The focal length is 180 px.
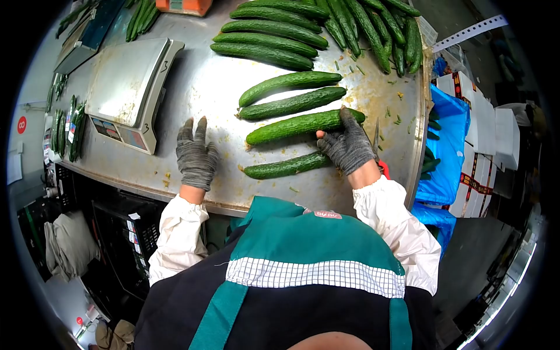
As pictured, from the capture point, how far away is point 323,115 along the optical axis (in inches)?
12.29

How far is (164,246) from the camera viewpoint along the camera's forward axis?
0.857 ft

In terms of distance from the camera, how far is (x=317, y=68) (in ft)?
1.220

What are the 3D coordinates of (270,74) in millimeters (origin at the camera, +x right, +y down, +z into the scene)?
(-23, -241, 377)

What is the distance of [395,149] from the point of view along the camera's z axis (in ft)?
1.331

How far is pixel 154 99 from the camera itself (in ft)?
1.047

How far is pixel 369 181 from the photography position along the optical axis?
0.908ft

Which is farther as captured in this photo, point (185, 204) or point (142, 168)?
point (142, 168)

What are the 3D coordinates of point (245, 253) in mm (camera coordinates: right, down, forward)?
(-40, 89, 193)

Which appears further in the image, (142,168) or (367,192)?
(142,168)

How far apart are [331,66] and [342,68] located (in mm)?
30

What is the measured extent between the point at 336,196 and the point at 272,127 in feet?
0.765

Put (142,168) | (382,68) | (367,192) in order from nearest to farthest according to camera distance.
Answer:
(367,192) → (382,68) → (142,168)

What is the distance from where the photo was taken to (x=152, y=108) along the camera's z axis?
324mm

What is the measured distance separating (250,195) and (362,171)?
0.866 feet

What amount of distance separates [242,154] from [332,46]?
366mm

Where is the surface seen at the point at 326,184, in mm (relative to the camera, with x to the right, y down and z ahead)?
(115, 20, 429)

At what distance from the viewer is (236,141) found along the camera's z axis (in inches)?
16.18

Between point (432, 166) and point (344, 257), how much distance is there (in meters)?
0.811

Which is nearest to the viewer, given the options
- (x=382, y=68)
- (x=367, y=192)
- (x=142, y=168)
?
(x=367, y=192)

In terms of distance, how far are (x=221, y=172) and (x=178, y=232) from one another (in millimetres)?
185

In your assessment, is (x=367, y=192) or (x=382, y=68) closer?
(x=367, y=192)

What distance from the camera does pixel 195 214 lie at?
0.294m
